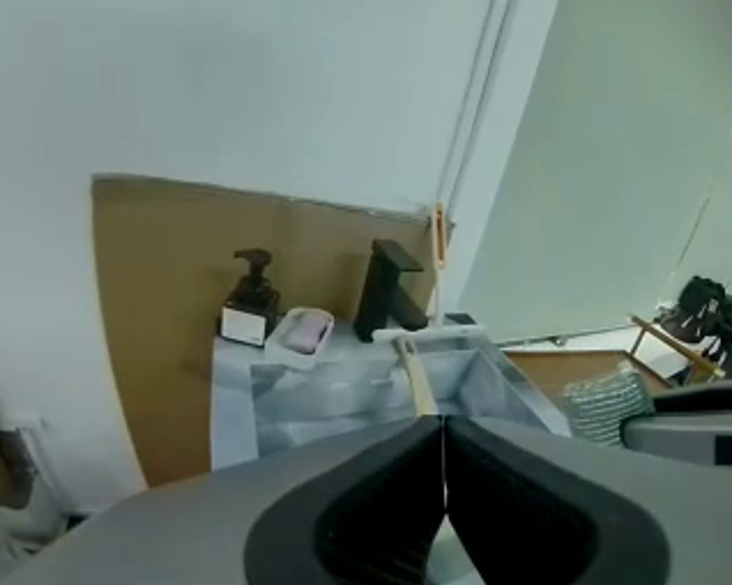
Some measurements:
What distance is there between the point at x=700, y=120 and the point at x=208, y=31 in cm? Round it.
189 cm
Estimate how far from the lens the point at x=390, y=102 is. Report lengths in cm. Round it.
52 cm
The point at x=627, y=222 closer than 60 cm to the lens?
nope
